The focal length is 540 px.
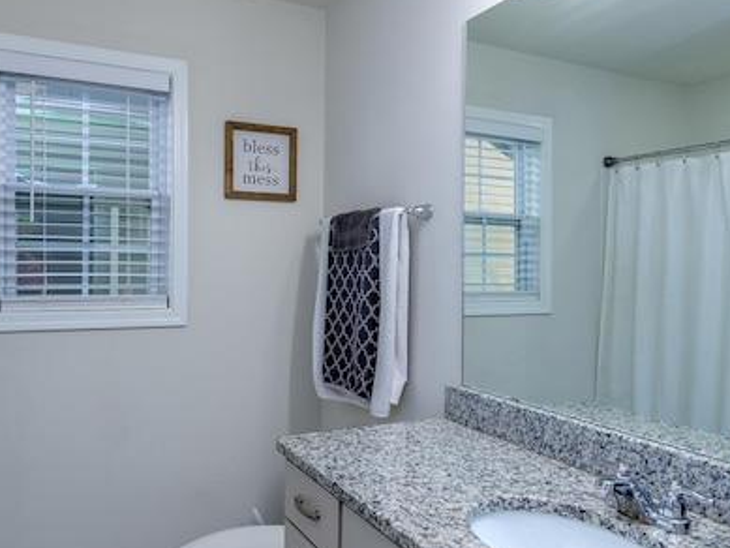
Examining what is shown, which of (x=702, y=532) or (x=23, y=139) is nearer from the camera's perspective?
(x=702, y=532)

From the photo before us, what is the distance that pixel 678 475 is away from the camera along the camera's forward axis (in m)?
1.12

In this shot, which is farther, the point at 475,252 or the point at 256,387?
the point at 256,387

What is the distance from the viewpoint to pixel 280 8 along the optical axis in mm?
2207

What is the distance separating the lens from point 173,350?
6.61 feet

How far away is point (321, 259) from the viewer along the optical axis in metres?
2.10

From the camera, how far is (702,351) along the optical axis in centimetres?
116

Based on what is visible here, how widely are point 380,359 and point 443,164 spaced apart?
654mm

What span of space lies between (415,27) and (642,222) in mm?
987

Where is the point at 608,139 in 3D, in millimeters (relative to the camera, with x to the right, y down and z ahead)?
(554, -313, 1316)

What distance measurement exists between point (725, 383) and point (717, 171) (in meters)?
0.41

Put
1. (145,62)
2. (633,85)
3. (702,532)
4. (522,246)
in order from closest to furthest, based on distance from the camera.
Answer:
1. (702,532)
2. (633,85)
3. (522,246)
4. (145,62)

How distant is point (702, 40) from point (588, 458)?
91 centimetres

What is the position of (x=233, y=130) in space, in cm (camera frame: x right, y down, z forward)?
(-54, -58, 210)

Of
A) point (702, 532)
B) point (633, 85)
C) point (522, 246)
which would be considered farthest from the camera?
point (522, 246)

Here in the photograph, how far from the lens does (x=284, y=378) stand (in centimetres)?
227

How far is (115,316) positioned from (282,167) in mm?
897

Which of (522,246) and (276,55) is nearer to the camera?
(522,246)

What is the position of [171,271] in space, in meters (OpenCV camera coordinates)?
(-0.76, -0.01, 2.01)

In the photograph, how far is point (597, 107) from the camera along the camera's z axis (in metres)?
1.35

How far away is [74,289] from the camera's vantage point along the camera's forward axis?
6.10ft

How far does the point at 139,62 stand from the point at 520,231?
1486mm

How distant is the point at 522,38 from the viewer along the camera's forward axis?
150 cm
